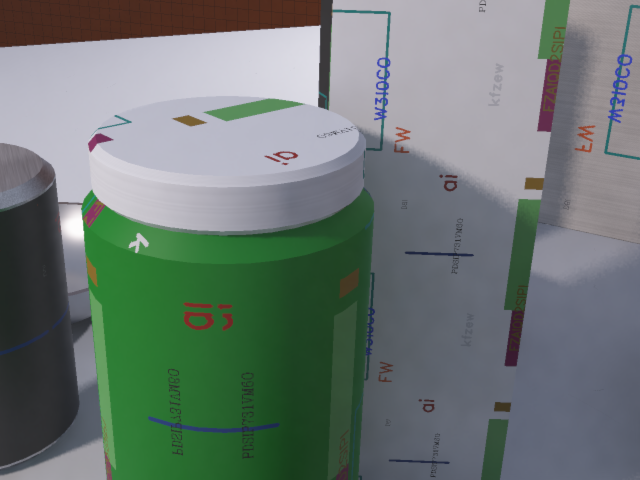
the jar at (229,289) camera range (mm)	204
point (219,182) camera distance (mm)	196
extra camera distance point (20,225) compared to point (300,211) (mm)	88
point (306,352) distance from viewpoint (mm)	219
depth of point (425,238) (mm)	280
line length point (219,182) to the jar at (229,289) (mm)	26
point (425,238) to point (306,352) straight line (mm)	78
